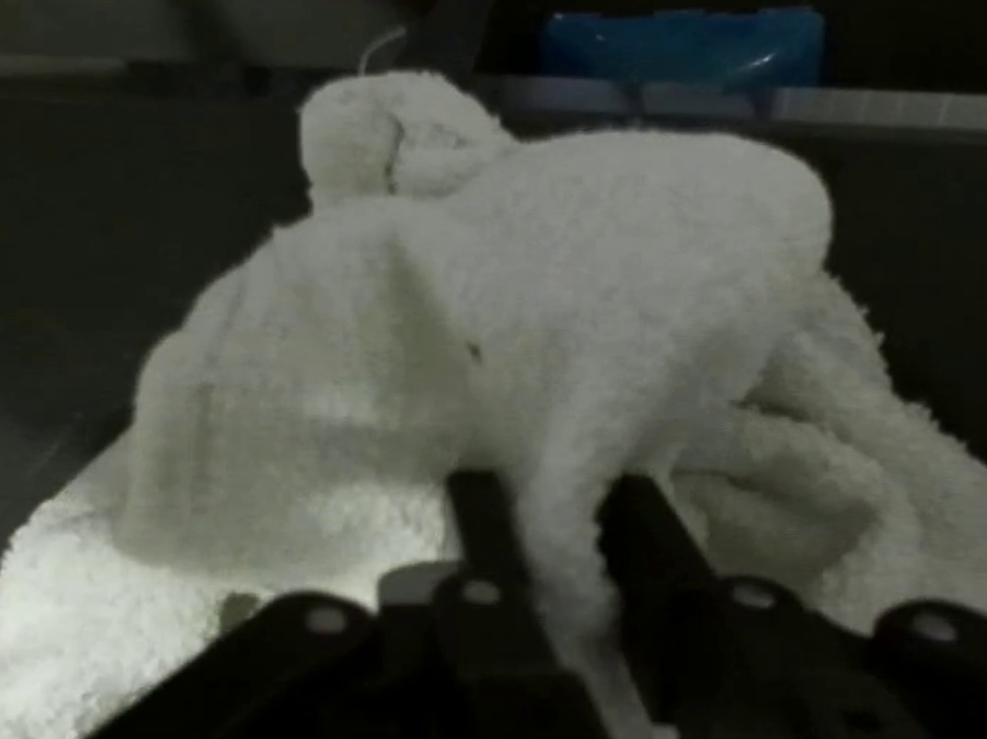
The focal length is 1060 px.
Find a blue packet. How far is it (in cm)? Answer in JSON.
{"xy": [727, 51], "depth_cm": 42.5}
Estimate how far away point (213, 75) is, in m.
0.195
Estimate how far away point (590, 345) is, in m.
0.149
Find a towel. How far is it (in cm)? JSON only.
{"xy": [547, 309], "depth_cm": 15.1}
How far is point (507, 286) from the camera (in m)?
0.153
